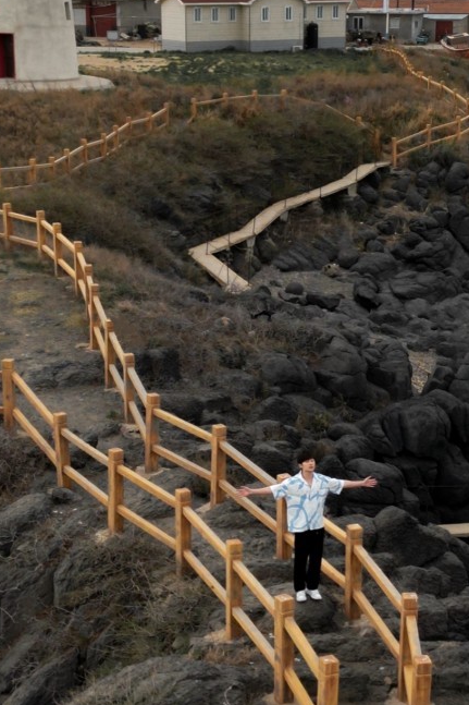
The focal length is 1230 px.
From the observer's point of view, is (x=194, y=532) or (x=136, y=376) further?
(x=136, y=376)

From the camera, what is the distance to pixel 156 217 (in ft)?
106

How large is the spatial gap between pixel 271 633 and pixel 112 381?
25.1 ft

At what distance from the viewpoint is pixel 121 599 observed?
12279 mm

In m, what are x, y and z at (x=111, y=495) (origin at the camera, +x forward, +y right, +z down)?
(13.11, -1.31, 1.52)

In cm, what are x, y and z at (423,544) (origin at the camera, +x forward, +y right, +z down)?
(1534, 234, 237)

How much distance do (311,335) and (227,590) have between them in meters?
13.3

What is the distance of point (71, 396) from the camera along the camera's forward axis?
58.5ft

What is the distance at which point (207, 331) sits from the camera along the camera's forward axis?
22134mm

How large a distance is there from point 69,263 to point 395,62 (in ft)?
116

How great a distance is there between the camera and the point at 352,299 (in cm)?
3165

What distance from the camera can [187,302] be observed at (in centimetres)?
2430

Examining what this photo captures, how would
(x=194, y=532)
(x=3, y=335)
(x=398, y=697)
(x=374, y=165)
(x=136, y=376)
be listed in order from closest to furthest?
(x=398, y=697)
(x=194, y=532)
(x=136, y=376)
(x=3, y=335)
(x=374, y=165)

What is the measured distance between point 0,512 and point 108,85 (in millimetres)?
31433

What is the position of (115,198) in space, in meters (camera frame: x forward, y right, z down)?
(31.80, -3.09, -3.99)

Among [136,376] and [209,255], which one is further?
[209,255]

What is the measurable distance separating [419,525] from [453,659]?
430 centimetres

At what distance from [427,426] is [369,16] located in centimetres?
5322

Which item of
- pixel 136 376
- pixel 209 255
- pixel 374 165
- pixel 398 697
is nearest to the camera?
pixel 398 697

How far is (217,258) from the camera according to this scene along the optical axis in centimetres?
3153

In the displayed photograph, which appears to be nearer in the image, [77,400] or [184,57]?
[77,400]

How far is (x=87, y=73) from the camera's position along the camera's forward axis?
155ft

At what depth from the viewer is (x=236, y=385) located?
790 inches
